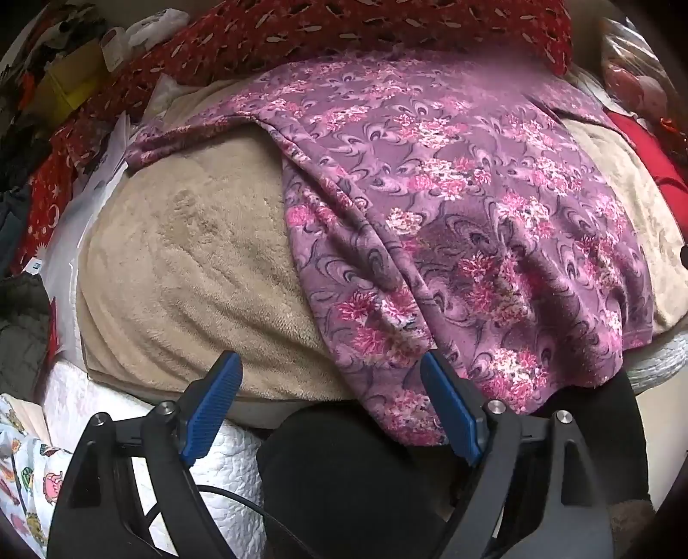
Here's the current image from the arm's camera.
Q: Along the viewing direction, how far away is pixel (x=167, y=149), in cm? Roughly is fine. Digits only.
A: 30
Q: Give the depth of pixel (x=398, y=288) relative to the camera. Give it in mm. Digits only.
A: 157
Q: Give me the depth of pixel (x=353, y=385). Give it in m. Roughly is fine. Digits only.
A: 0.16
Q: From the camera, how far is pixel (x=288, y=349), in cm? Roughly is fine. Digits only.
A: 18
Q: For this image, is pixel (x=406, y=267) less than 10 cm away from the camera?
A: No.
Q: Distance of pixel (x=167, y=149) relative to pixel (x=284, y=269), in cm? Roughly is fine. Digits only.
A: 30
